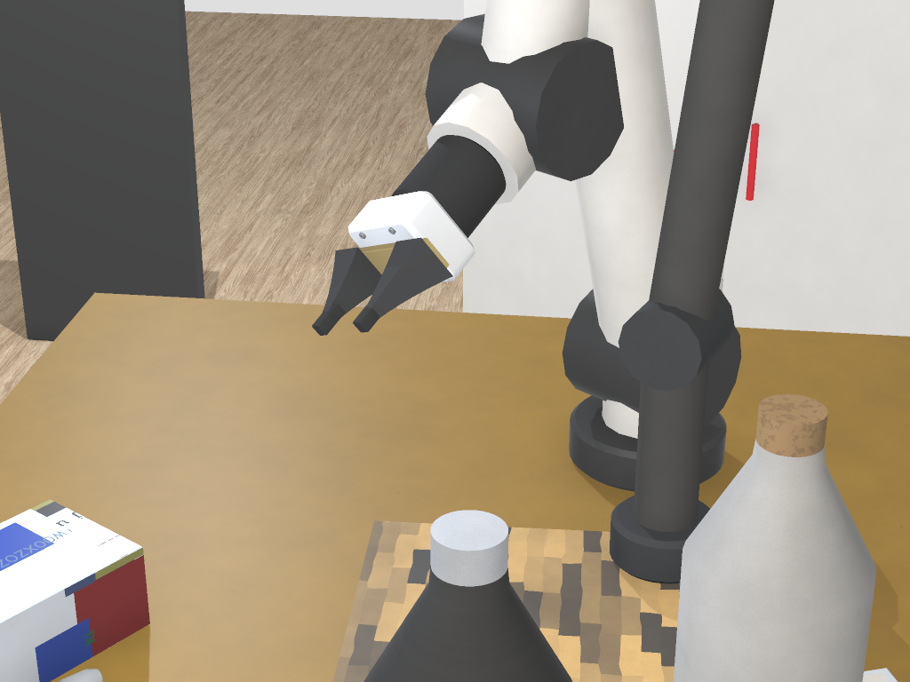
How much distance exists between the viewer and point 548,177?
2281 millimetres

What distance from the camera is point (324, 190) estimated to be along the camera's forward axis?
3843 millimetres

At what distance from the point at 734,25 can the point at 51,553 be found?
55.3 cm

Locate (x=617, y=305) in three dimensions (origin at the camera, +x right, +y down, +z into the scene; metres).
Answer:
(0.121, -0.026, 1.223)

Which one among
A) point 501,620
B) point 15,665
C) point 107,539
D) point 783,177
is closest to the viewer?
point 501,620

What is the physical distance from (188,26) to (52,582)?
4429mm

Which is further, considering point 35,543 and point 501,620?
point 35,543

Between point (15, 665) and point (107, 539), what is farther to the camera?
point (107, 539)

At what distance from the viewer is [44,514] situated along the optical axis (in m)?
1.121

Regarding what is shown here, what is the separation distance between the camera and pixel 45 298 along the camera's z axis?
3036 millimetres

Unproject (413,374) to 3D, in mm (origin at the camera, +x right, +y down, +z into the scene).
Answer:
(-37, 30, 1463)

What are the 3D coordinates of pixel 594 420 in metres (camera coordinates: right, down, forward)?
(0.112, 0.064, 1.307)

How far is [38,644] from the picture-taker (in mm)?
1035

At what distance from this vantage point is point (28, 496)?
4.153ft

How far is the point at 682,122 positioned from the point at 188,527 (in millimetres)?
480

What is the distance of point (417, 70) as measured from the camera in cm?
479.3

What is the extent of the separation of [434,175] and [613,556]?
314 millimetres

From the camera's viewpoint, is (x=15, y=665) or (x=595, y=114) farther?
(x=595, y=114)

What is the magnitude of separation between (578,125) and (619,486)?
31.6 cm

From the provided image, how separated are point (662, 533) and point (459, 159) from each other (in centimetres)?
30.4

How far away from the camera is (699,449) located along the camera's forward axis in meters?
1.137

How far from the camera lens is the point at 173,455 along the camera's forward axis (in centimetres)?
132.5

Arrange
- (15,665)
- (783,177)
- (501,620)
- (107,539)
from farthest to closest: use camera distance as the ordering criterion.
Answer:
(783,177)
(107,539)
(15,665)
(501,620)
